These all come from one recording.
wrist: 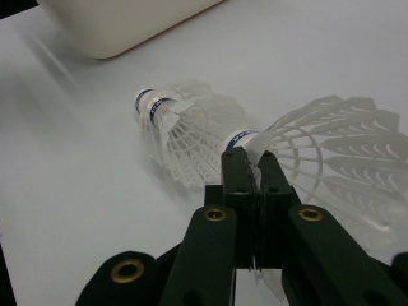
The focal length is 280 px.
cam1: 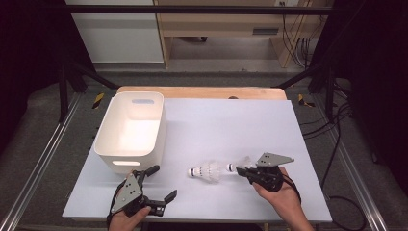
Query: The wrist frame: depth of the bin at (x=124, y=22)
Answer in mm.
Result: approx. 302 mm
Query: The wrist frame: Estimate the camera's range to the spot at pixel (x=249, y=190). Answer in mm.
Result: approx. 77 mm
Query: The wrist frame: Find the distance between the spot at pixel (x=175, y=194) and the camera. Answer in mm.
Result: approx. 193 mm
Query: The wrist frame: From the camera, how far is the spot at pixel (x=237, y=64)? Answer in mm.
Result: approx. 276 mm
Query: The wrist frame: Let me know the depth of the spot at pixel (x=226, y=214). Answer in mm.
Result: approx. 71 mm
